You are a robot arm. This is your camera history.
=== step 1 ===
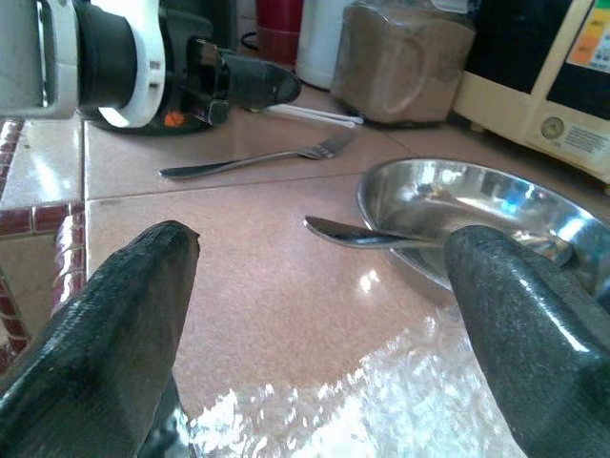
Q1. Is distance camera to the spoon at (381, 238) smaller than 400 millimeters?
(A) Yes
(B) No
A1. A

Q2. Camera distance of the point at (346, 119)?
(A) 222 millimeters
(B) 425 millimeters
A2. B

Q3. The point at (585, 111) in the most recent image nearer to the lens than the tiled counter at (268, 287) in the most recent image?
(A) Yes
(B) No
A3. B

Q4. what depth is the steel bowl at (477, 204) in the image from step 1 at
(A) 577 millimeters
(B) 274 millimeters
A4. B

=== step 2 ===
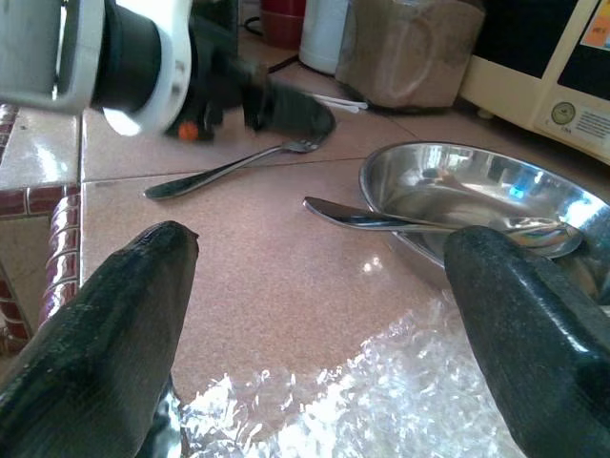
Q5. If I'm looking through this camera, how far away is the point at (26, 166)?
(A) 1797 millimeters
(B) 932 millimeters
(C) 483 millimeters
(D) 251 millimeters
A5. D

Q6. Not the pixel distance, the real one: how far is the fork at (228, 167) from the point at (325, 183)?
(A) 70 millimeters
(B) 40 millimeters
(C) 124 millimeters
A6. A

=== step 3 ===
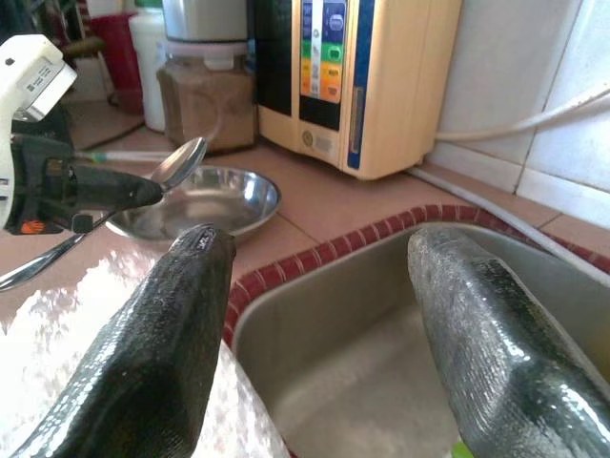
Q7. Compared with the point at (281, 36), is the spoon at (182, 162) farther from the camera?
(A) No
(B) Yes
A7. A

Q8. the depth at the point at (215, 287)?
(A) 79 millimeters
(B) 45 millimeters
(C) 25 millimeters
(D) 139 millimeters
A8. A

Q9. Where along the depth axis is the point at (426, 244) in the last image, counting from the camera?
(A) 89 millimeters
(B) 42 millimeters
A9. A

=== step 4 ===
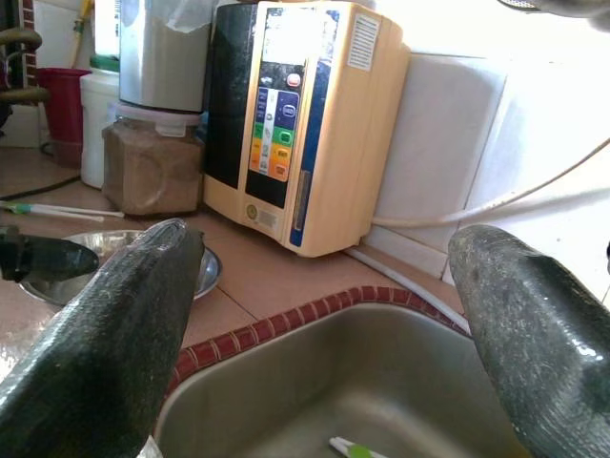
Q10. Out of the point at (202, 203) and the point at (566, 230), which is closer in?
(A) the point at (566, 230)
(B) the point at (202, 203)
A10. A

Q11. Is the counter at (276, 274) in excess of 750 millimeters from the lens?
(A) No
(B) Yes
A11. A

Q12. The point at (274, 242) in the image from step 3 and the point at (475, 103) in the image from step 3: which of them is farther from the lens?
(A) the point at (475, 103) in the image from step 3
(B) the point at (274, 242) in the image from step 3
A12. A

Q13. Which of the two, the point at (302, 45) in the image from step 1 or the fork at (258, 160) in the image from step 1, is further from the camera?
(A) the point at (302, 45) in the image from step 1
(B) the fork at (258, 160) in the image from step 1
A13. A

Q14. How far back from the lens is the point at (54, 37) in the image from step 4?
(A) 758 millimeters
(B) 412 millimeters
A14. A

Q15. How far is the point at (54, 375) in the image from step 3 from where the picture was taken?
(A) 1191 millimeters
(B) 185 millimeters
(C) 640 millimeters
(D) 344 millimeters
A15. B

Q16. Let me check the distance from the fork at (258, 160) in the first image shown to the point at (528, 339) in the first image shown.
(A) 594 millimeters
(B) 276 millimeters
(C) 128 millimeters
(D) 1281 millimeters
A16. B

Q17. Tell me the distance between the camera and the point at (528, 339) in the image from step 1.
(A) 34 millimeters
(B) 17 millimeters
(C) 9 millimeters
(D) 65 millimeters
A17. D

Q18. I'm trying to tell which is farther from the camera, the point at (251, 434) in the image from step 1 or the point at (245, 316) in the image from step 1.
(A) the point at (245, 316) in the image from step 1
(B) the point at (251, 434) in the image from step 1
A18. A

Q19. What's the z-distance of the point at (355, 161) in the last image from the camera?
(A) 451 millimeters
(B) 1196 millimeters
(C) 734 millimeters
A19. A

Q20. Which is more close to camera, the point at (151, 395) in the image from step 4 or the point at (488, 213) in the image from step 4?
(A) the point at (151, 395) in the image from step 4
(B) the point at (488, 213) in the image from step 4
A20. A

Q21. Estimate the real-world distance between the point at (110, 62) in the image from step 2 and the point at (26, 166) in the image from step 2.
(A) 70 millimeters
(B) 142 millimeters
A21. B

